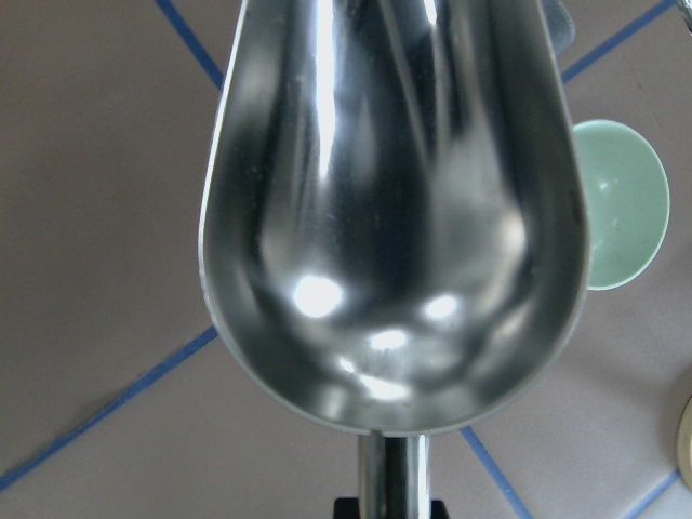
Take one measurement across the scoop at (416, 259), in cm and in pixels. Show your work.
Actual size ~ 11.8 cm
Opposite edges: (200, 259), (587, 259)
Size in the image = 587 - 200 = 387 px
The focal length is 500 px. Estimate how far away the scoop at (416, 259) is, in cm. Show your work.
Distance = focal length * actual size / size in the image = 500 * 11.8 / 387 = 15.2 cm
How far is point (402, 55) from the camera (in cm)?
15.0
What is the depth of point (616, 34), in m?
0.46
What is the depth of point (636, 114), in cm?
47.0
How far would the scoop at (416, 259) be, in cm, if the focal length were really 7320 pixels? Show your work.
Distance = focal length * actual size / size in the image = 7320 * 11.8 / 387 = 223.2 cm
